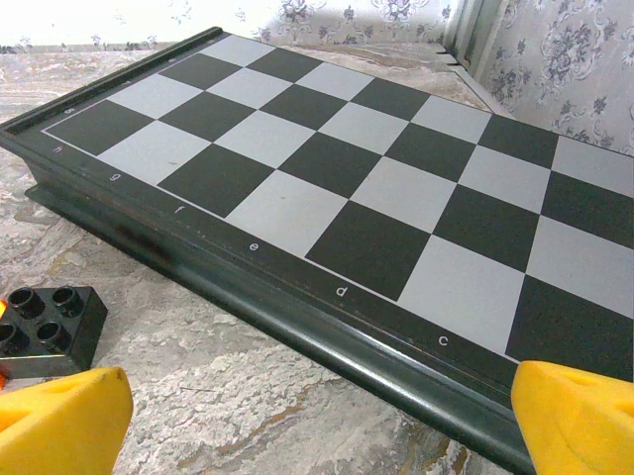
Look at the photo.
Say the depth of the surface at column 577, row 188. Report lengths in metres. No need to be exact.
0.19 m
Depth estimate for the surface at column 514, row 421, please. Report lengths in metres. No need to be exact.
0.12 m
Depth estimate for the surface at column 411, row 18, please. Report lengths in metres. No need to be exact.
0.43 m
does the surface at column 586, row 304 exceed 0.07 m in distance from the camera
Yes or no?
yes
With the surface at column 135, row 445 as zero, what's the depth of the surface at column 266, row 52? Report lengths in metres. No need to be exact.
0.14 m
